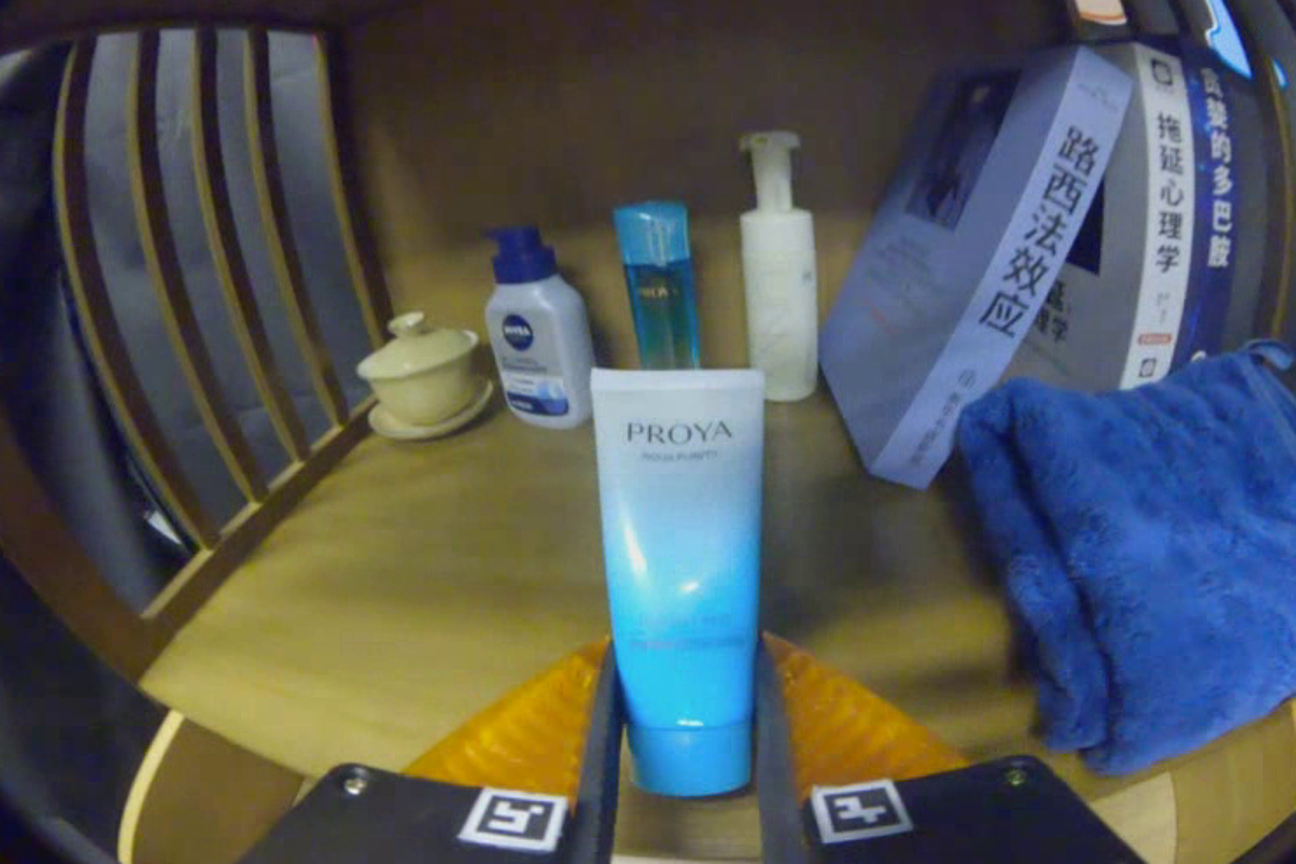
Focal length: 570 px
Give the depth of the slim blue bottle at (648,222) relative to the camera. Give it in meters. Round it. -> 0.29 meters.
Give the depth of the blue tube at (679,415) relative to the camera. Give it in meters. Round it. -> 0.11 meters.
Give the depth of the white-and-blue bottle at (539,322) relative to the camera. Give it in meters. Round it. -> 0.32 meters.
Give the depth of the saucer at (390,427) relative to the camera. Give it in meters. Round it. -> 0.35 meters.
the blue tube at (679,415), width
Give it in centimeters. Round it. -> Best guess: 3 centimeters.
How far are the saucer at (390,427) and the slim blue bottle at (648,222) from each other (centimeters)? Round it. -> Looks like 22 centimeters.
